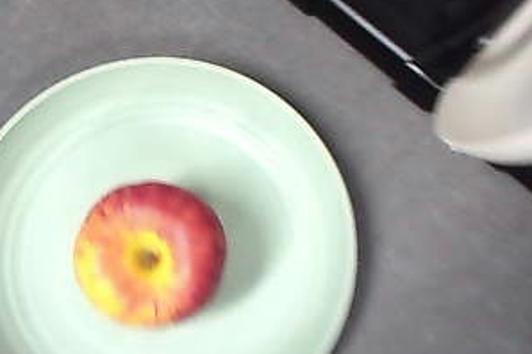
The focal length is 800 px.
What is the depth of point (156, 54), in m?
0.434
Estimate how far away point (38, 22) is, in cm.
43.9
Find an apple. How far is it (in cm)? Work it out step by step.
Location: (149, 242)
Edges: (74, 253), (224, 253)
Apparent size = 224 − 74 = 150 px
Physical size ≈ 6.6 cm
Depth = focal length × physical size / apparent size = 800 × 6.6 / 150 = 35.2 cm
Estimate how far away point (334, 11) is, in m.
0.417
